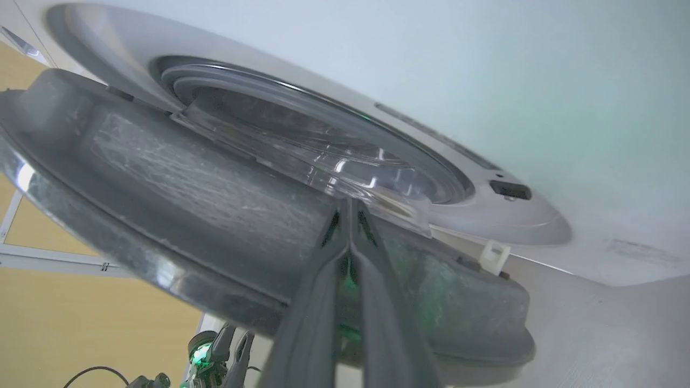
<question>how far away is the surface at 549,347 from the camera in this shot
Give it in millimeters. Roughly is fine.</question>
<answer>476 millimeters</answer>
<question>how far away is the surface at 557,311 from the camera in this shot
Give it in millimeters. Roughly is fine.</question>
<answer>485 millimeters</answer>
<question>how far away is the surface at 550,292 from the camera in this shot
Give it in millimeters. Roughly is fine.</question>
<answer>500 millimeters</answer>
<question>how far away is the surface at 538,301 from the camera in this shot
Give it in millimeters. Roughly is fine.</question>
<answer>507 millimeters</answer>
<question>how far away is the surface at 612,310 from the camera in this shot
Give it in millimeters. Roughly is fine.</question>
<answer>435 millimeters</answer>
<question>how far away is the surface at 625,298 from the camera in this shot
Give it in millimeters. Roughly is fine.</question>
<answer>428 millimeters</answer>
<question>How far off is the surface at 595,359 from whoever took this picture? Give it in millimeters. Roughly is fine.</question>
<answer>430 millimeters</answer>
